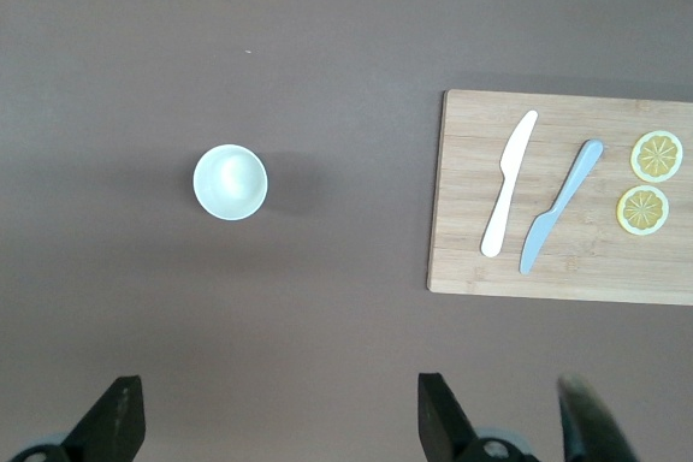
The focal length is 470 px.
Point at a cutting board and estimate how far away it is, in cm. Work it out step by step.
Position in the image: (590, 260)
Endpoints: (560, 299), (570, 97)
Size in pixels = √((570 - 560)² + (299 - 97)²) = 202 px
Real size ≈ 23.6 cm
Depth = focal length · real size / size in pixels = 470 · 23.6 / 202 = 54.9 cm
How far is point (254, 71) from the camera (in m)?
0.535
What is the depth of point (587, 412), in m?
0.110
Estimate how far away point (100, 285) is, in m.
0.571
